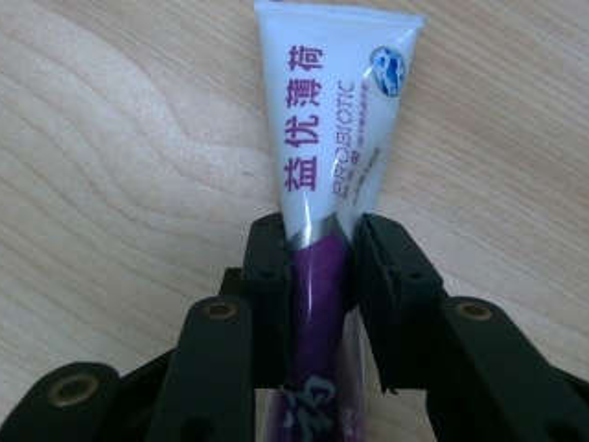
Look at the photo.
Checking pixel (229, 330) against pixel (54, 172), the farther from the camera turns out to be pixel (54, 172).
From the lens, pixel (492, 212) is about 0.119 metres away.
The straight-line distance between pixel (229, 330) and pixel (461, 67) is 0.108 metres.
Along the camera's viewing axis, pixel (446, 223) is 0.118 metres out.
